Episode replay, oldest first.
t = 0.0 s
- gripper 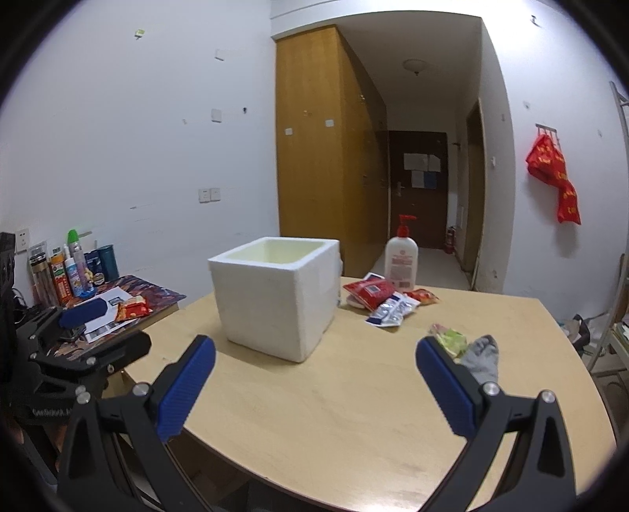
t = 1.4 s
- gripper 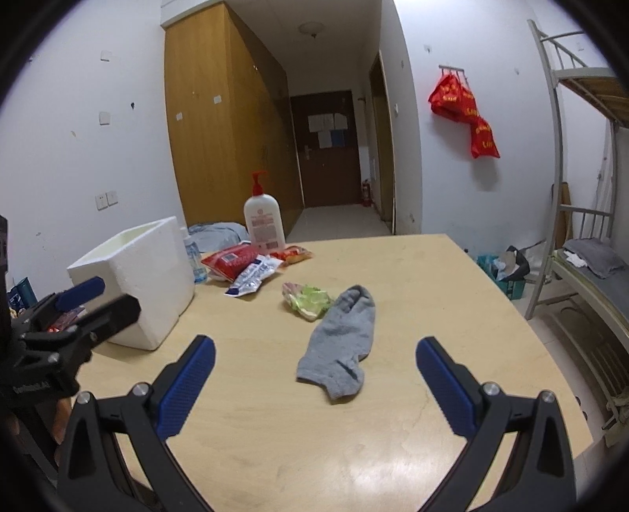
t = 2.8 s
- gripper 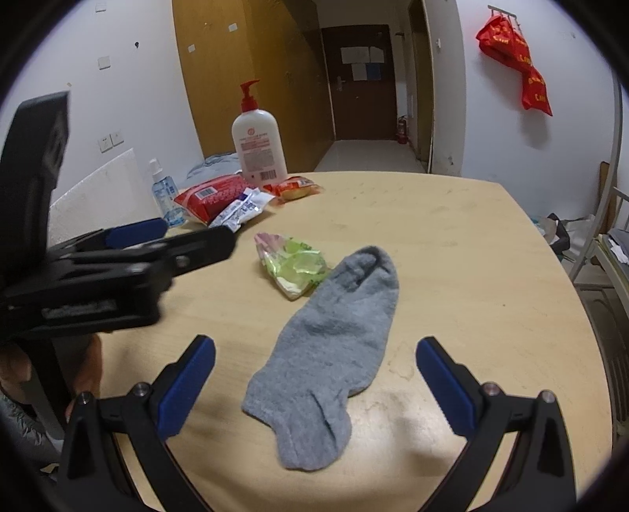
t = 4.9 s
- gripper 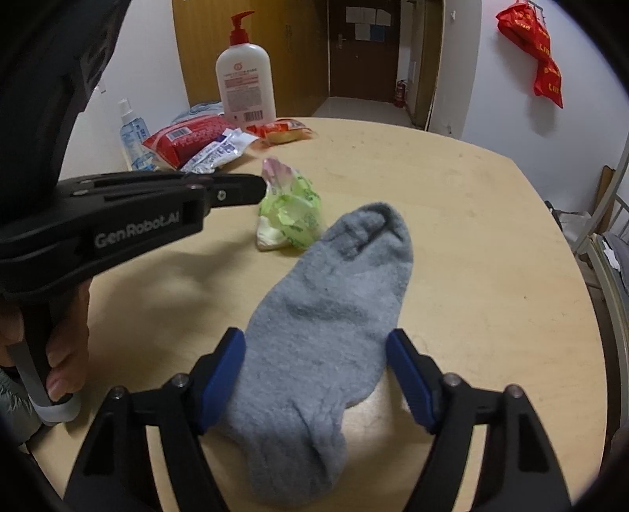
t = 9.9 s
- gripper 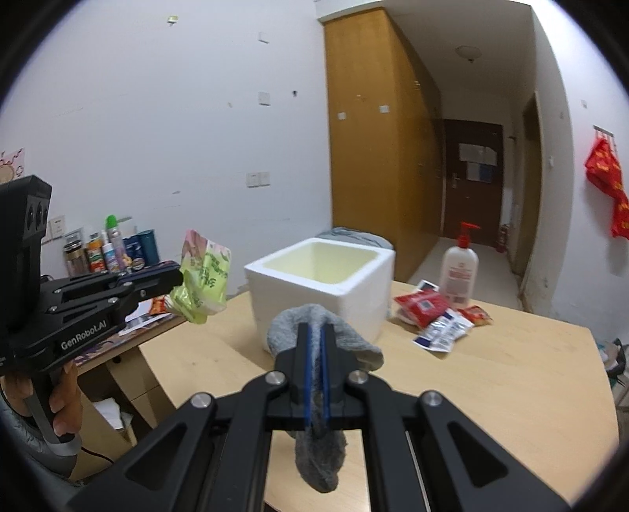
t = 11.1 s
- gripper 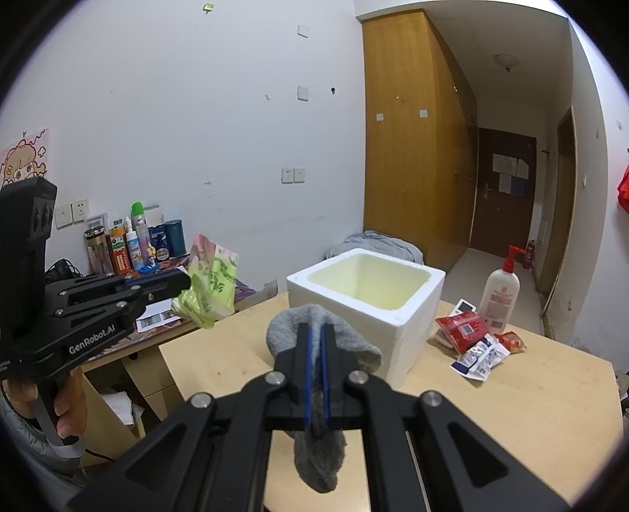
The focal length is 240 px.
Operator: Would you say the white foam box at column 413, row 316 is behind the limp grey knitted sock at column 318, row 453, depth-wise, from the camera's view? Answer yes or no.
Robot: Yes.
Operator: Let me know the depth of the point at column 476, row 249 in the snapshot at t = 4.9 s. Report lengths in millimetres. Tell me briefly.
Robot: Roughly 166 mm.
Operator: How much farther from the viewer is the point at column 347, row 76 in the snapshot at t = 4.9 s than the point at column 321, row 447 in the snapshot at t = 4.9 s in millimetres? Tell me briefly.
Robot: By about 2746 mm.
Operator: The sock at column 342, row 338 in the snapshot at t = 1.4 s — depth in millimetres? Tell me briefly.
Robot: 295 mm or so.
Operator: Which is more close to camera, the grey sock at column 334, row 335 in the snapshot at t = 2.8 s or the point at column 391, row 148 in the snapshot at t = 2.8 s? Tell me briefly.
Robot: The grey sock at column 334, row 335 in the snapshot at t = 2.8 s is closer.
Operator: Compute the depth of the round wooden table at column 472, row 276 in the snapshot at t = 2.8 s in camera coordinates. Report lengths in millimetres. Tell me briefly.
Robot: 202 mm from the camera.
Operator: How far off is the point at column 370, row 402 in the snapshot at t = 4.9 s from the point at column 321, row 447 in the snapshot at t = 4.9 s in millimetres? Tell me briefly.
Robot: It comes to 36 mm.
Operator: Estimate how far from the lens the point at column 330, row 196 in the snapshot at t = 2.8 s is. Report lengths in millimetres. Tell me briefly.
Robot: Somewhere near 357 mm.
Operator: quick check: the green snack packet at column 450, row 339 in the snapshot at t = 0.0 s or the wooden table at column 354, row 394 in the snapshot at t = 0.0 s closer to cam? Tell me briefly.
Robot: It looks like the wooden table is nearer.
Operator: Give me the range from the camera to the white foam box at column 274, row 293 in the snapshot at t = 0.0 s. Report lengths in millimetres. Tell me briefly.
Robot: I'd estimate 336 mm.
